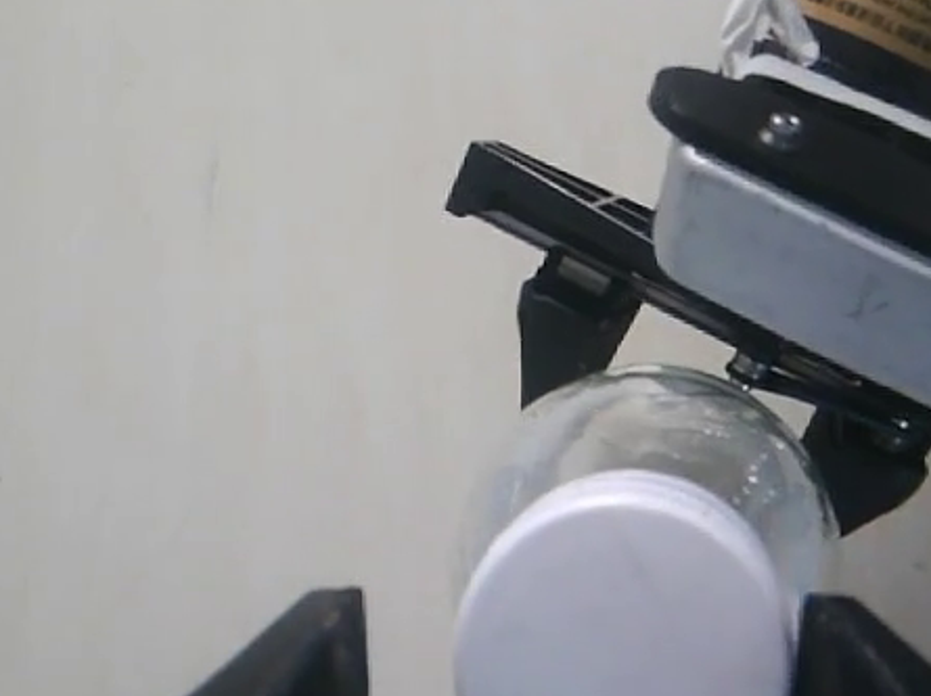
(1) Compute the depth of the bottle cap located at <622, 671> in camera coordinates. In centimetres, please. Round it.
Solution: 12 cm.
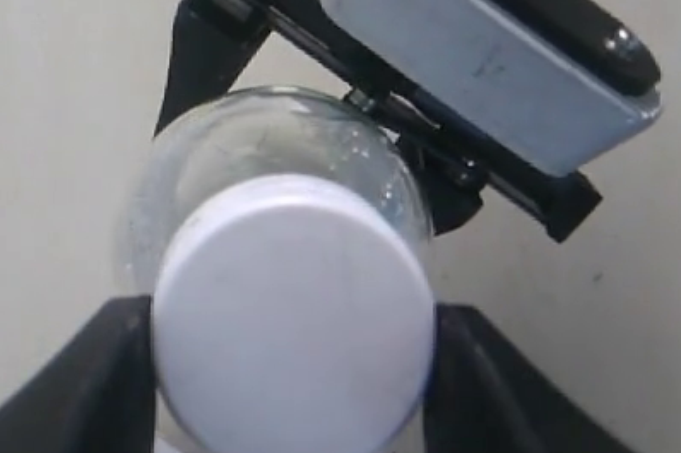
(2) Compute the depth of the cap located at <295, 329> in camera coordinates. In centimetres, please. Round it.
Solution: 11 cm.
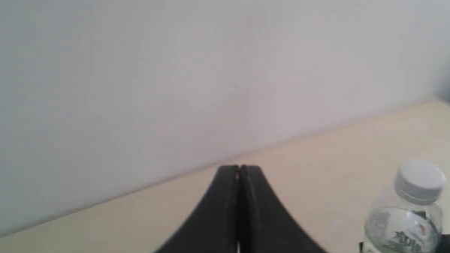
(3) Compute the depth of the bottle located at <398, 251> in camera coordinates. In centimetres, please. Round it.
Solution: 36 cm.
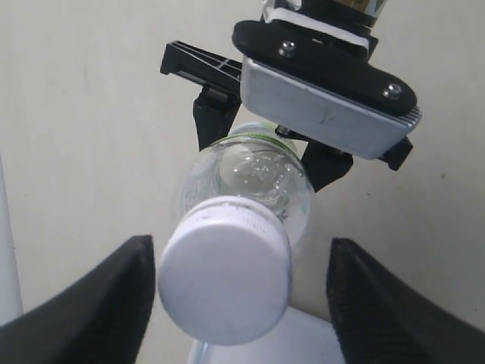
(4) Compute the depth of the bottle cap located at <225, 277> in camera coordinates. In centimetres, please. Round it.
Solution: 10 cm.
